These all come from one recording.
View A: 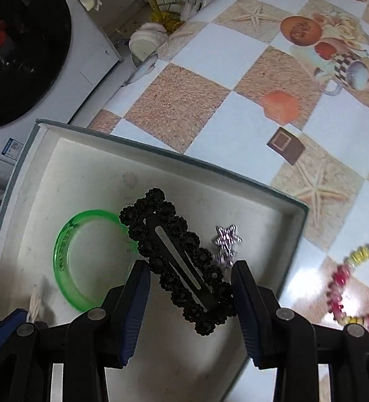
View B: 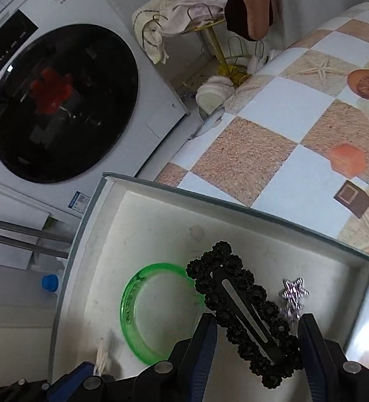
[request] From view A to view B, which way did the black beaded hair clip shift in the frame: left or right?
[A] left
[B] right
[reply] B
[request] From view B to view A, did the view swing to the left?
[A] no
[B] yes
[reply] A
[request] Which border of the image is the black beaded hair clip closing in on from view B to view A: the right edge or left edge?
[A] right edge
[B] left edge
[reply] B
